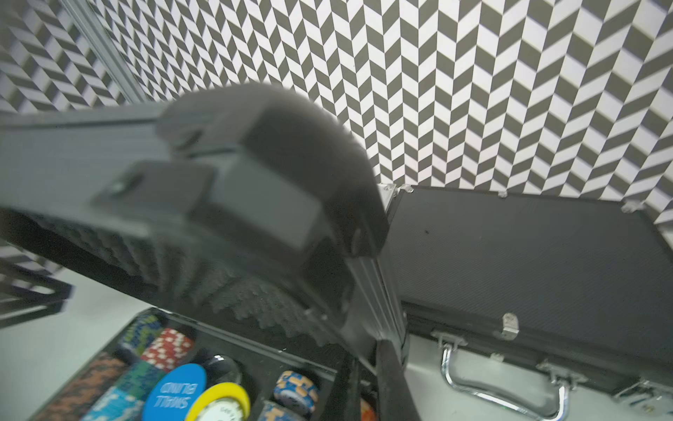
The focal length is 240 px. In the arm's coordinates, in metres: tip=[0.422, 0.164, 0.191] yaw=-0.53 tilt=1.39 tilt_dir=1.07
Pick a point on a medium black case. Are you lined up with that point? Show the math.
Medium black case: at (528, 262)
Spot straight below the gripper: below the image
Error right in the image ≈ 0.191 m
Error up in the image ≈ 0.137 m
Image right, in the arm's axes = (cos(yaw), sin(yaw)) = (cos(-0.53), sin(-0.53)) = (0.863, -0.506)
Image up, in the arm's axes = (-sin(yaw), cos(yaw)) = (0.506, 0.863)
Move = error right × image right + error up × image up = 0.191 × (0.863, -0.506) + 0.137 × (0.506, 0.863) = (0.234, 0.022) m
New position = tip + move = (0.422, 0.164) + (0.234, 0.022) = (0.656, 0.186) m
Length of the move = √(0.234² + 0.022²) = 0.235 m
Lined up (within 0.02 m)? 0.235 ≥ 0.02, so no
